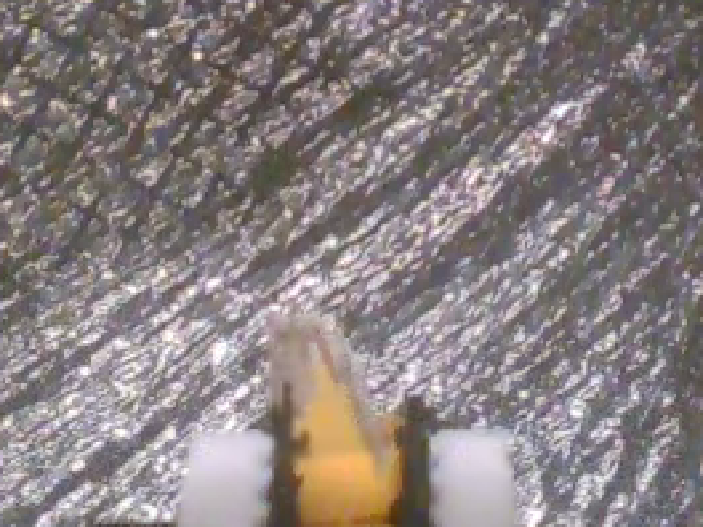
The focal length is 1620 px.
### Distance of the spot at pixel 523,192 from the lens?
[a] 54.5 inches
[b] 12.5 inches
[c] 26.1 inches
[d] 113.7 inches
[b] 12.5 inches

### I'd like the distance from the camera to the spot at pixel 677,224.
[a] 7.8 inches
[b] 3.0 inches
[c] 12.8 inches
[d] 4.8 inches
[c] 12.8 inches

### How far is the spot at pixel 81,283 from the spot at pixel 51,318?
0.3 inches

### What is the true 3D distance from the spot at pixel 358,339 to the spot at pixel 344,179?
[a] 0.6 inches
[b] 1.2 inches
[b] 1.2 inches

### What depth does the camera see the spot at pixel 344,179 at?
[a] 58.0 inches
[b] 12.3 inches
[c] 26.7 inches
[b] 12.3 inches

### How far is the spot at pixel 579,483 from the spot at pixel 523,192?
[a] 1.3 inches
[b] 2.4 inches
[b] 2.4 inches

